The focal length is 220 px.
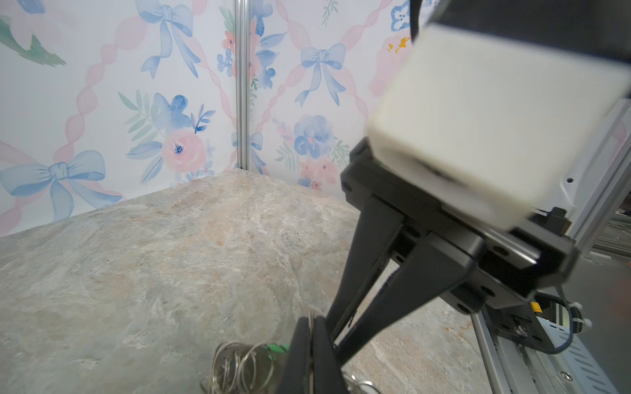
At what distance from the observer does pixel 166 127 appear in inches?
23.39

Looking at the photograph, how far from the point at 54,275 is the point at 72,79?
341 millimetres

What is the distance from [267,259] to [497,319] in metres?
0.358

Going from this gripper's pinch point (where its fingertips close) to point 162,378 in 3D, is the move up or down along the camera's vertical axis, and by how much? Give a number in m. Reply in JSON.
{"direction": "down", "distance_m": 0.108}

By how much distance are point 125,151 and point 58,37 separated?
206 mm

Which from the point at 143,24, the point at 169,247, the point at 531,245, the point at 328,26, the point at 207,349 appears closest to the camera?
the point at 531,245

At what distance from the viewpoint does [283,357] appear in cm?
10.3

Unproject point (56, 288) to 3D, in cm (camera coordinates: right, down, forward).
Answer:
(-33.0, 10.5, 28.5)

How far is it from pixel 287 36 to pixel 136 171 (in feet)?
1.856

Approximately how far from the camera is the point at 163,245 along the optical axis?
389 mm

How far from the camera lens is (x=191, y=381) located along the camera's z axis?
0.213 m

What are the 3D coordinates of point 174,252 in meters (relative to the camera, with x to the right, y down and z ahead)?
(-0.230, 0.080, 0.376)

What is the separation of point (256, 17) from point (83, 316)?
825mm

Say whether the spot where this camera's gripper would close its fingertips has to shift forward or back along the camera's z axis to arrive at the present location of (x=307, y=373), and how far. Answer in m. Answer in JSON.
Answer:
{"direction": "back", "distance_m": 0.027}

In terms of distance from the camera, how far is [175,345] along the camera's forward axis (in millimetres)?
240

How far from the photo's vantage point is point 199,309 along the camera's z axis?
283 millimetres

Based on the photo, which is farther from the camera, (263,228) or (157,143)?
(157,143)

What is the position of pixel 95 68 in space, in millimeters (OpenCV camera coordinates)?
(-426, -250, 439)

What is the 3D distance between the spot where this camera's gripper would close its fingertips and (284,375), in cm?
3.1

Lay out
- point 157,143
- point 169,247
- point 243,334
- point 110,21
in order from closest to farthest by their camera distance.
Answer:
point 243,334, point 169,247, point 110,21, point 157,143

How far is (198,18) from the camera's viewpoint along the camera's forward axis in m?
0.601

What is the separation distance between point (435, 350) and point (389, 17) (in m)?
0.693

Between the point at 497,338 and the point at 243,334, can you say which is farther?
the point at 497,338

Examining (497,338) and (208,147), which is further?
(208,147)

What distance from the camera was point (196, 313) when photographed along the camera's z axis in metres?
0.278

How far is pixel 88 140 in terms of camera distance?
1.490 feet

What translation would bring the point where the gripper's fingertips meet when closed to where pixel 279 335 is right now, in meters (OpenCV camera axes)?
(-0.036, 0.099, 0.171)
